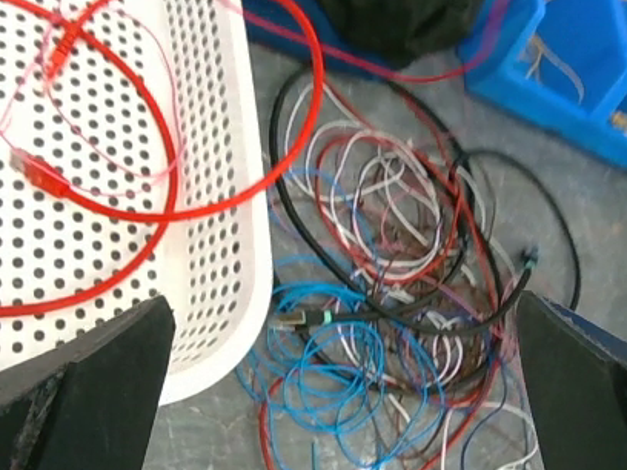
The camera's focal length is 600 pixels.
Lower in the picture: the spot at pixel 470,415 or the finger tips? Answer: the spot at pixel 470,415
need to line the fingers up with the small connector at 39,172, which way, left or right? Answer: left
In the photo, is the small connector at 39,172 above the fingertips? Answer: yes
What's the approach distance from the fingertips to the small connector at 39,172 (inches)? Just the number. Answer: 6.3
